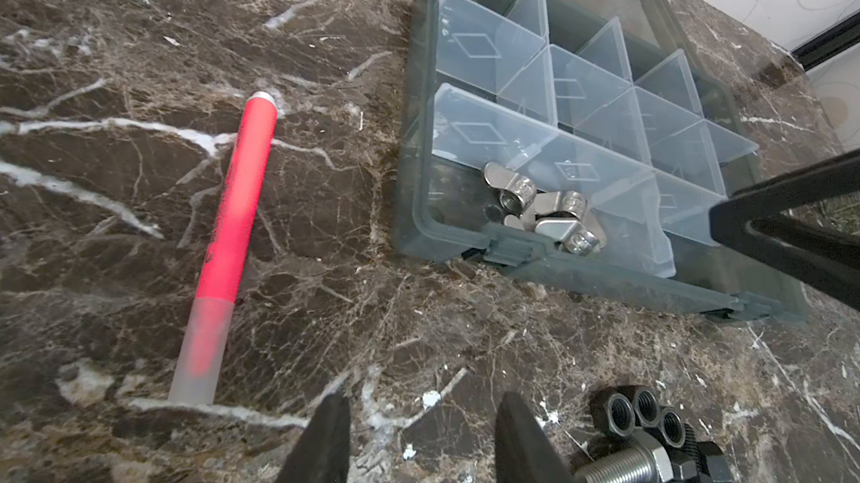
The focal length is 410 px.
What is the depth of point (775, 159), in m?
0.470
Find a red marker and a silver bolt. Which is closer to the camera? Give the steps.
Red marker: at (235, 230), depth ≈ 17.5 cm
Silver bolt: at (622, 473), depth ≈ 20.8 cm
Compare the depths: 17.5 < 20.8
Answer: red marker
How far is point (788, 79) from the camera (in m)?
0.597
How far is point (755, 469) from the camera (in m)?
0.271
